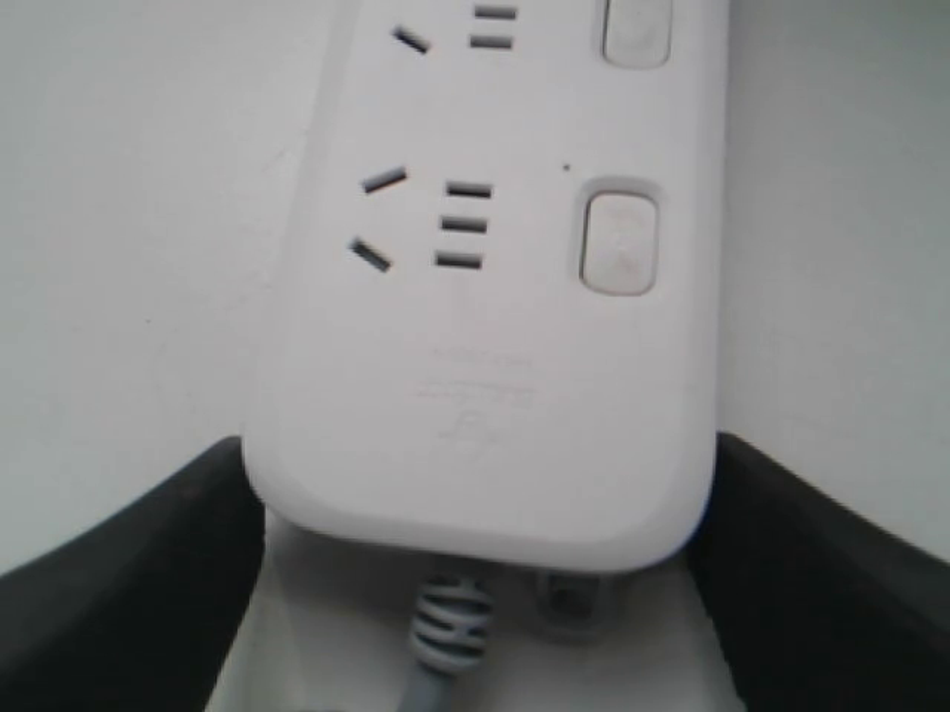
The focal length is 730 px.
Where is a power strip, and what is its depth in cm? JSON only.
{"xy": [486, 386], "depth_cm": 10.0}
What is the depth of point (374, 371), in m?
0.101
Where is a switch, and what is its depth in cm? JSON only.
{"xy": [618, 266], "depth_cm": 10.6}
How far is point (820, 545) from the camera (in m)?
0.083
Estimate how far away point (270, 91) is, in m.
0.163
